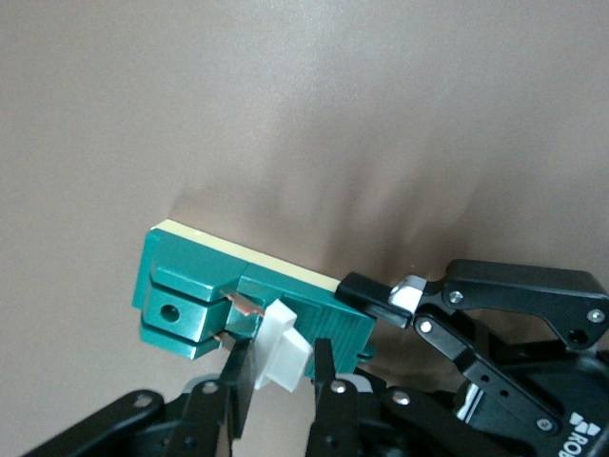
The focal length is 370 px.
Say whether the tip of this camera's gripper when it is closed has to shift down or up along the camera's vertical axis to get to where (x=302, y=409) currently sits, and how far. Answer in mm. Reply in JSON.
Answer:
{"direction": "down", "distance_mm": 46}

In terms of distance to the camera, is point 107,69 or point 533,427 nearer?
point 533,427

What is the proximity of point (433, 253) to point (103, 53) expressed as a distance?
0.188m

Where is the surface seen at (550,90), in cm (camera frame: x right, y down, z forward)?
(10.6, -6.1, 15.9)

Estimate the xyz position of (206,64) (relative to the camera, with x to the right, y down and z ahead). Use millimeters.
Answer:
(-47, -78, 172)

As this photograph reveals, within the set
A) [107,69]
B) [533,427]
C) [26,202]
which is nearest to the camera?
[533,427]

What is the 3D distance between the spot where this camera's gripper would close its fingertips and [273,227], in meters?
0.066

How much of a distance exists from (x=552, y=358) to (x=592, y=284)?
33 mm

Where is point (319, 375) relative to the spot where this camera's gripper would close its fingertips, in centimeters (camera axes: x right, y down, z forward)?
(1.5, -0.9, -3.7)

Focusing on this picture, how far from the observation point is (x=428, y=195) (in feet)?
0.577

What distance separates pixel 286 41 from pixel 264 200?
0.243ft

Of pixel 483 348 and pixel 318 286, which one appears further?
pixel 318 286

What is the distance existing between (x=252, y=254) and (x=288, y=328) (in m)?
0.045

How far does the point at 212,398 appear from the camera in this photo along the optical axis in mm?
112

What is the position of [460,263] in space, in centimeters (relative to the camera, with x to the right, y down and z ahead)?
(6.7, 1.5, 16.1)

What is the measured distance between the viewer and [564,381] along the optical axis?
141 mm

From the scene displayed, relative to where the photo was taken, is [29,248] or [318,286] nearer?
[318,286]

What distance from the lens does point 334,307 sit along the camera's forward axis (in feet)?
0.540

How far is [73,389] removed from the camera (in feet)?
0.762

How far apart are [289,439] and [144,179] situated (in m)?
0.174

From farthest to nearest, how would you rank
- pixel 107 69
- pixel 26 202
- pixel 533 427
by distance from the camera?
pixel 26 202
pixel 107 69
pixel 533 427

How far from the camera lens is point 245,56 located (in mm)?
169

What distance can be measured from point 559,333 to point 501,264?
3.4 centimetres

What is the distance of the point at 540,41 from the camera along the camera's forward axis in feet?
0.507

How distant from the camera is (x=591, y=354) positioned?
14.1cm

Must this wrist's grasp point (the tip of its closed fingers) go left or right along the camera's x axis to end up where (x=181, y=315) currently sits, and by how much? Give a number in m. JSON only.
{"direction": "left", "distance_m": 0.043}

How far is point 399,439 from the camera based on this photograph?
0.102 metres
